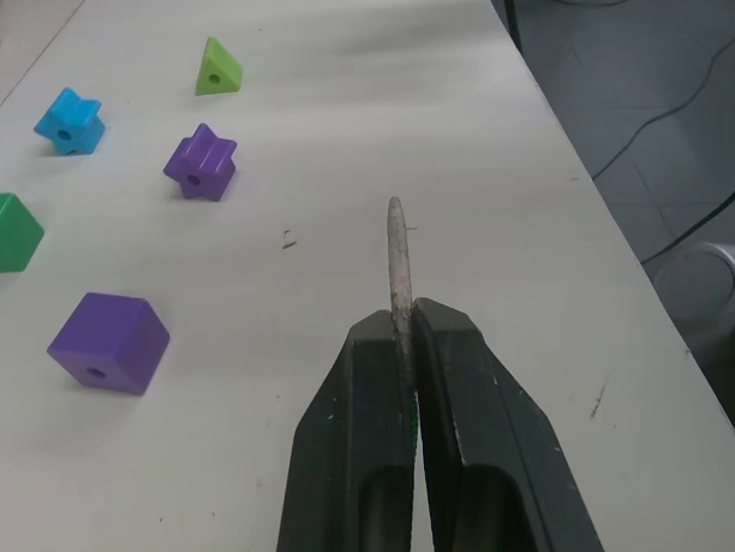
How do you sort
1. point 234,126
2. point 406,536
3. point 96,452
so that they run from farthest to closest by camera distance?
point 234,126, point 96,452, point 406,536

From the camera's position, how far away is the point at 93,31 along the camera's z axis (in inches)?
16.85

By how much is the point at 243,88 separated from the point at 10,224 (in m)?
0.180

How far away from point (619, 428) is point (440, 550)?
12.5 cm

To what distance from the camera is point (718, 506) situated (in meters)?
0.152

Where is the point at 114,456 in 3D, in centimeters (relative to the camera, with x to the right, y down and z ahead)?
(-9.6, 6.8, 17.6)

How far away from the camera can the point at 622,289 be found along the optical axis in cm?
21.0

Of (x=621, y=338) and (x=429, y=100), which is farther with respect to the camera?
(x=429, y=100)

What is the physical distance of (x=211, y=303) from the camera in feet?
0.721

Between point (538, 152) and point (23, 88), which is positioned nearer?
point (538, 152)

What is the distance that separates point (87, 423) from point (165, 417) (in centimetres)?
3.2

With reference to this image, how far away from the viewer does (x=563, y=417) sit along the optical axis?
174 mm

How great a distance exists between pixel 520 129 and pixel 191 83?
241 mm

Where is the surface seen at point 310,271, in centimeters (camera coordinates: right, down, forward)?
(-2.8, -0.2, 22.8)

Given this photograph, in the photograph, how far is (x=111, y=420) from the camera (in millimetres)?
185

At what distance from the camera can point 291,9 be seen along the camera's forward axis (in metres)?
0.428

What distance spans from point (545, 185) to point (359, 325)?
204mm

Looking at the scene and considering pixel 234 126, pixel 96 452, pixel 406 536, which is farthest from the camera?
pixel 234 126

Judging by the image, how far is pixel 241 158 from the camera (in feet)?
0.950

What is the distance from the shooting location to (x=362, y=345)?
7.7cm

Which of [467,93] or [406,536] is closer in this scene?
[406,536]

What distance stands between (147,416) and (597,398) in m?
0.175

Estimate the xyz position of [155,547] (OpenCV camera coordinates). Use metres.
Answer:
(-0.071, 0.091, 0.155)
